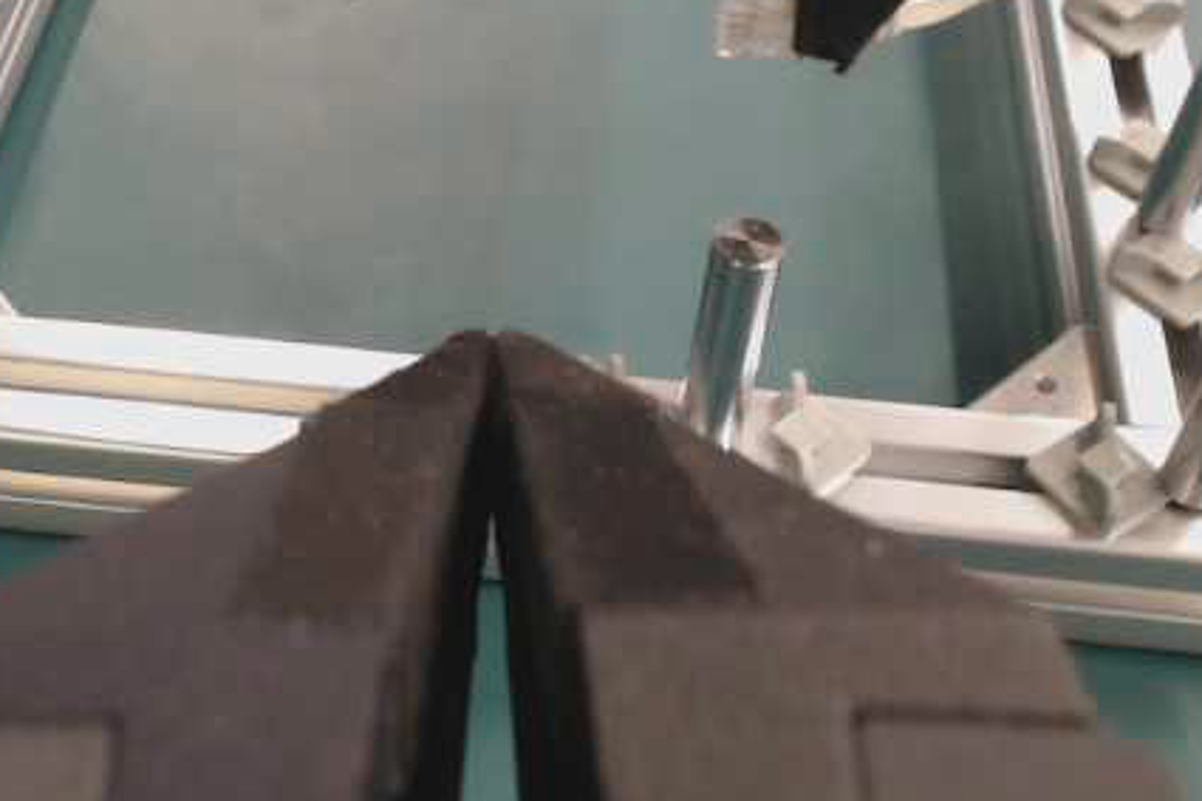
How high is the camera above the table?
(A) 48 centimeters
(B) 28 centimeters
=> (B)
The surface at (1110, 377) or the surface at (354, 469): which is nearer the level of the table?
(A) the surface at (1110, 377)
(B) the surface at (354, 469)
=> (A)
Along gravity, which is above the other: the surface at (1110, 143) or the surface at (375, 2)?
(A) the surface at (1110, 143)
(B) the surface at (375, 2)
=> (A)
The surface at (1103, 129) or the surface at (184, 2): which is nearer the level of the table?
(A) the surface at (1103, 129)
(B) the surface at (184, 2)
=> (B)
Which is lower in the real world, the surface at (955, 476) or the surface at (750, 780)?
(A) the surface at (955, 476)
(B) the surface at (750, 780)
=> (A)
